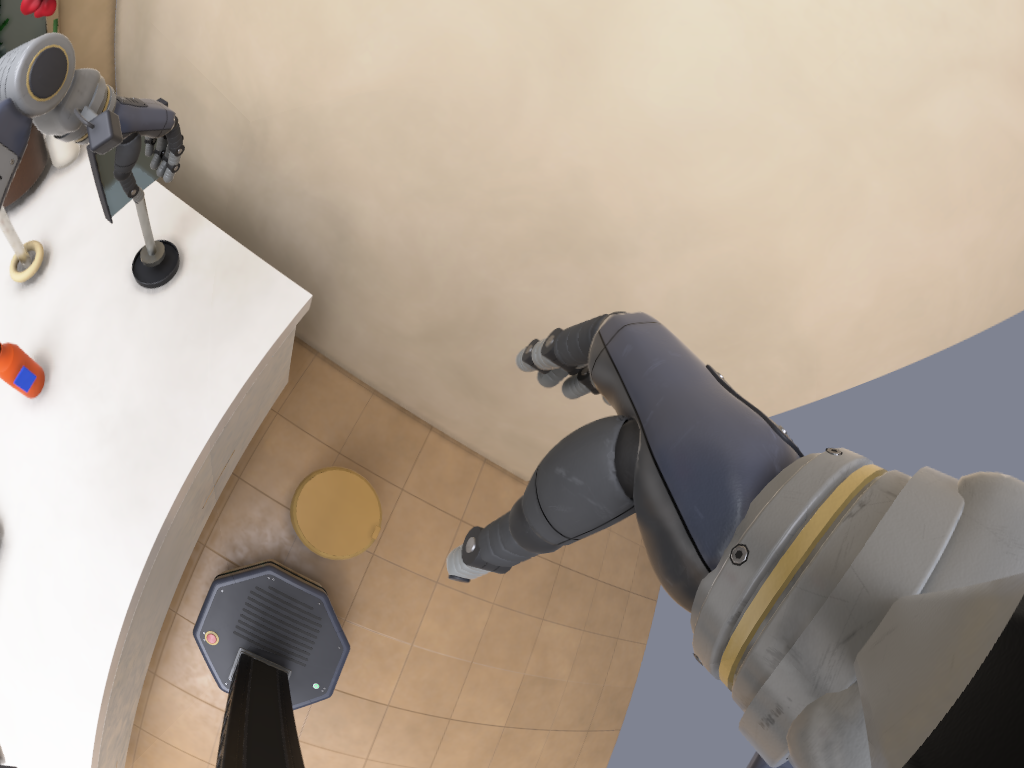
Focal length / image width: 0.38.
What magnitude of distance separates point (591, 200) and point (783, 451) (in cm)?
69.1

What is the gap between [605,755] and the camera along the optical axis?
151.0 centimetres

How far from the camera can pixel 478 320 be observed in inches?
40.71

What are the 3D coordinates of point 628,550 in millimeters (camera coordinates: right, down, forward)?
(701, 1002, 2116)

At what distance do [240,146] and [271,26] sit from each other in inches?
14.92

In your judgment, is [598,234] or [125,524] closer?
[125,524]

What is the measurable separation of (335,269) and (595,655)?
219.9cm

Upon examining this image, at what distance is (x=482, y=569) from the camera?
14.4cm

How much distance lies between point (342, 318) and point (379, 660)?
4.339ft

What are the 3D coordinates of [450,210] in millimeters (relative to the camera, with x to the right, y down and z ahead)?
(-132, -373, 769)

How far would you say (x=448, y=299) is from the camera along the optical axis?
1.003 m

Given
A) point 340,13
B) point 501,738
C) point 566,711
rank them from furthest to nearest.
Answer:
1. point 566,711
2. point 501,738
3. point 340,13

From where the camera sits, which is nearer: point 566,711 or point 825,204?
point 825,204

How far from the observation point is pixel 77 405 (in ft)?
1.221

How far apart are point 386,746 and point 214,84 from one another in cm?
232.3

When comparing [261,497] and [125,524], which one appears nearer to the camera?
[125,524]

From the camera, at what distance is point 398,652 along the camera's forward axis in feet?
4.118

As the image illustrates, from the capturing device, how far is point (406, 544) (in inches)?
57.11

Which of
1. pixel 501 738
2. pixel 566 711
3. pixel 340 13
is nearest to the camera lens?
pixel 340 13

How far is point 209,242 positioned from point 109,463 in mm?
486

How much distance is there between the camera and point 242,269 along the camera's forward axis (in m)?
0.641

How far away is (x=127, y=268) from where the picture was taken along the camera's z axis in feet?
1.578

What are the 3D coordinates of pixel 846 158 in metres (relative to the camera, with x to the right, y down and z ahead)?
(0.548, -0.369, 0.387)
